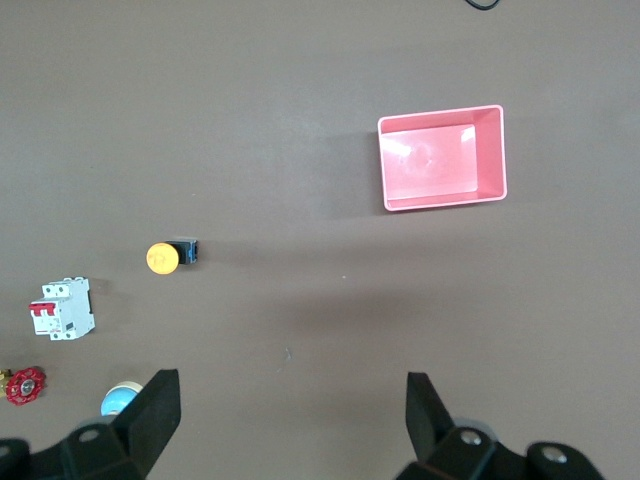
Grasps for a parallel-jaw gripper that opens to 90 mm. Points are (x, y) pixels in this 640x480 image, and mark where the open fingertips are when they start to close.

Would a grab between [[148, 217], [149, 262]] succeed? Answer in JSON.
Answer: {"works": false, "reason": "slips"}

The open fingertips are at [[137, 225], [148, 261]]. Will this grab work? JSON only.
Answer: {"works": false, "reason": "slips"}

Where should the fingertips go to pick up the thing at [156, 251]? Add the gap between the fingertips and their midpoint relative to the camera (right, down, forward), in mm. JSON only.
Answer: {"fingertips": [[161, 233], [181, 275]], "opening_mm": 58, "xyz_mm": [-190, 17, 488]}

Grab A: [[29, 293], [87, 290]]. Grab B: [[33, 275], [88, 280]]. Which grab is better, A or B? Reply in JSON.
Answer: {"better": "A", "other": "slips"}

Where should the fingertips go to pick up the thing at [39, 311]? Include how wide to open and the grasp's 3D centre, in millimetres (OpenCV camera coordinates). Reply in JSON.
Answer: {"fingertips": [[42, 279], [59, 342]], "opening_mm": 89, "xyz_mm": [-365, 93, 515]}

